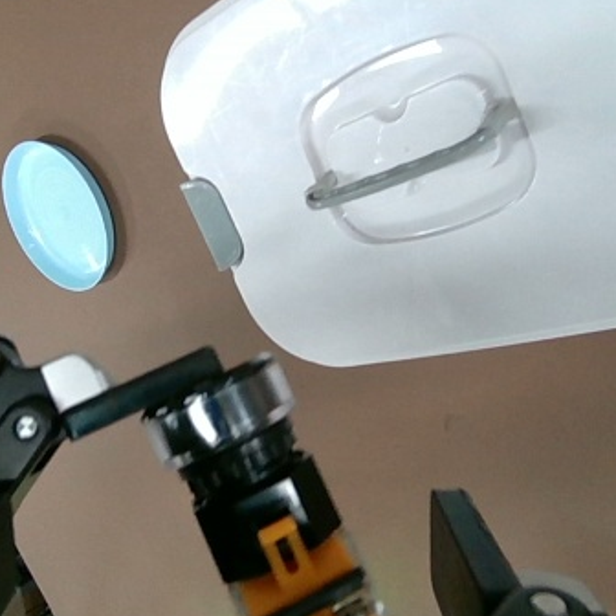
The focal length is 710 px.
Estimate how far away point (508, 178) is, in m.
0.352
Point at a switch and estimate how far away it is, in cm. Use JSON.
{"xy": [264, 510], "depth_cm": 16.5}
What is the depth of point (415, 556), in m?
0.704
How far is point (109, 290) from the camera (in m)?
0.856
